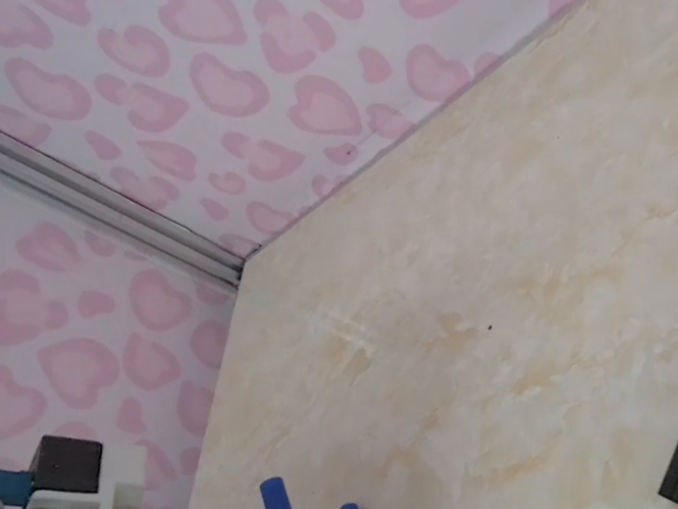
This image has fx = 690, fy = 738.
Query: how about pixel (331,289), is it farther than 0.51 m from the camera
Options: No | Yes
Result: Yes
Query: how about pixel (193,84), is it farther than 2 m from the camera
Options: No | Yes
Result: No
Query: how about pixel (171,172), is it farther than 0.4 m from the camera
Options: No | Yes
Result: Yes
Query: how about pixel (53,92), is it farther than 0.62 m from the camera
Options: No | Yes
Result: Yes
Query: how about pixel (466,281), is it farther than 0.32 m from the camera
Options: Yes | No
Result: Yes
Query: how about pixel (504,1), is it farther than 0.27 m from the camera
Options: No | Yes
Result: Yes
